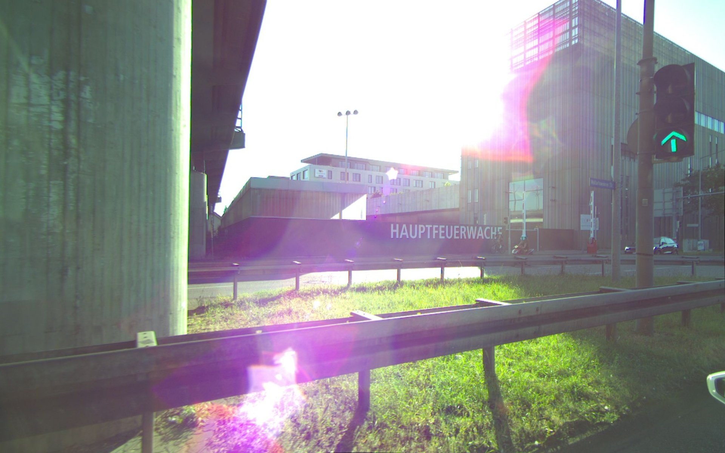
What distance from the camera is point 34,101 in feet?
7.21

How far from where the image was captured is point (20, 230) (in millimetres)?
2176

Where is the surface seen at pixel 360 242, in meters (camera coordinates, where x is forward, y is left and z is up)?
(26.73, 0.39, -0.91)

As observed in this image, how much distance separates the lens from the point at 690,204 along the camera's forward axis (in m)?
45.0

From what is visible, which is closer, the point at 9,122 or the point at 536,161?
the point at 9,122

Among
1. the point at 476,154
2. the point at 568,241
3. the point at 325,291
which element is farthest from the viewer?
the point at 476,154

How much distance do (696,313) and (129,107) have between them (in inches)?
308

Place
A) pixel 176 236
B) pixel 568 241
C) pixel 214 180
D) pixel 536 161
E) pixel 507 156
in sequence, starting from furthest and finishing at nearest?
pixel 507 156
pixel 536 161
pixel 568 241
pixel 214 180
pixel 176 236

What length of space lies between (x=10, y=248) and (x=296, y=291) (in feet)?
20.1

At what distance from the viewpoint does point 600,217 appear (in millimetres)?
42409

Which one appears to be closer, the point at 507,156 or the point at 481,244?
the point at 481,244

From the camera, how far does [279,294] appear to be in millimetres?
7662

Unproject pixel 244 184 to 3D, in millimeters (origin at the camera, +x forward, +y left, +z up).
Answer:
(24987, 8153, 2930)

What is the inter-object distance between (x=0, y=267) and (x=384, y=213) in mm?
76238

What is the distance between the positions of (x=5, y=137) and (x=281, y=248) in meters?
22.0

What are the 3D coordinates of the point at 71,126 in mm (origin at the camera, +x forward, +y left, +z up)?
(2295, 1812, 611)

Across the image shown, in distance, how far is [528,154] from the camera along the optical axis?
148ft

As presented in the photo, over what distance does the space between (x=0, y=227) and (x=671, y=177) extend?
66750 mm

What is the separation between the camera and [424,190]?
62333 mm

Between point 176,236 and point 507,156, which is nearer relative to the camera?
point 176,236

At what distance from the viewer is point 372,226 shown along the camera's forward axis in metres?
27.3

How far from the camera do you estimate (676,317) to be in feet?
17.5

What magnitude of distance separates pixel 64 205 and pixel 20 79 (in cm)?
73
